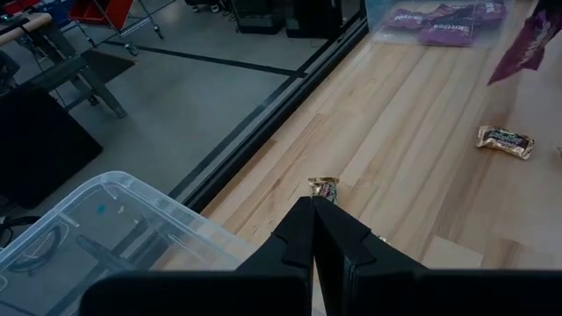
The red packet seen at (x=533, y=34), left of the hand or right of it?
To reach the red packet seen at (x=533, y=34), the hand has to go right.
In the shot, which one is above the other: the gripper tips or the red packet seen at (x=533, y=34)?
In the shot, the red packet seen at (x=533, y=34) is above the gripper tips.
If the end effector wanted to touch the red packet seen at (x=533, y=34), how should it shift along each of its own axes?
In the end effector's own frame, reaching the red packet seen at (x=533, y=34) takes a move of 25.1 cm right, 7.8 cm up and 22.6 cm forward.
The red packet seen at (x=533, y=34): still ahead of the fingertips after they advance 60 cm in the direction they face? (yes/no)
no
